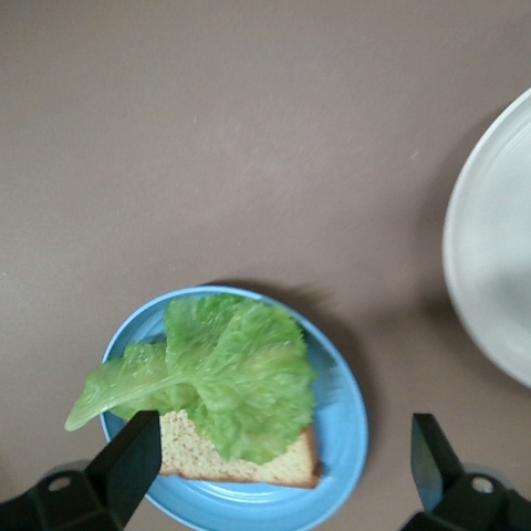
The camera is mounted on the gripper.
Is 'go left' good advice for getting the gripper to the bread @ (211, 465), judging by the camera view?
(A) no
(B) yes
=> B
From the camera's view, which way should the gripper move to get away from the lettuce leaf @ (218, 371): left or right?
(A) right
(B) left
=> A
